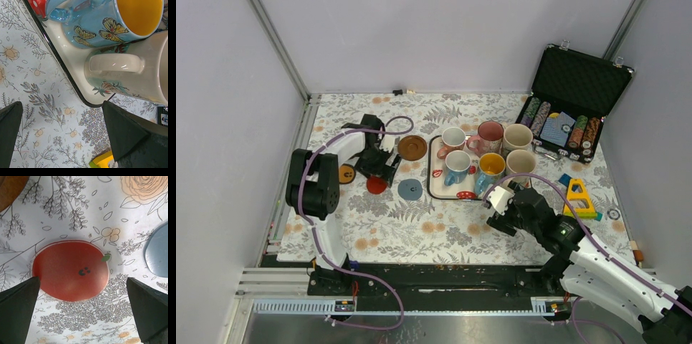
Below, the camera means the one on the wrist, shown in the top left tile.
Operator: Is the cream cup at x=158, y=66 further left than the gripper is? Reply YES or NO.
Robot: NO.
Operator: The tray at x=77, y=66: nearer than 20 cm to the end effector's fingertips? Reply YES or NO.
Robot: YES.
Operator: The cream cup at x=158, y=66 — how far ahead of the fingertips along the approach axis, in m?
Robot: The cream cup at x=158, y=66 is 0.031 m ahead.
